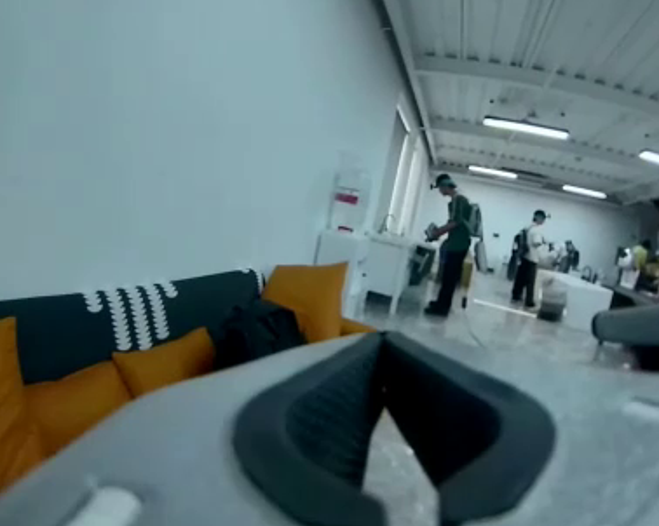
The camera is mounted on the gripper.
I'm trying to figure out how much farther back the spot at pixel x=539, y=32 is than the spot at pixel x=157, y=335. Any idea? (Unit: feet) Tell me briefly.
Roughly 1.8 feet.
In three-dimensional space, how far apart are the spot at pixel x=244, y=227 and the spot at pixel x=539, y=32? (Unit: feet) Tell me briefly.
The distance is about 10.5 feet.
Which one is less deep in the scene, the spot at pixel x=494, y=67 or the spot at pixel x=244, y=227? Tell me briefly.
I'd say the spot at pixel x=244, y=227.
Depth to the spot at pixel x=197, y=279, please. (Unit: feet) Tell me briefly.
3.7 feet.
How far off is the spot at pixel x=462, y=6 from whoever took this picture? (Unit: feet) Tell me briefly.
Roughly 5.0 feet from the viewpoint.
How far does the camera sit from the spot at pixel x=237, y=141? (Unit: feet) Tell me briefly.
I'd estimate 3.6 feet.
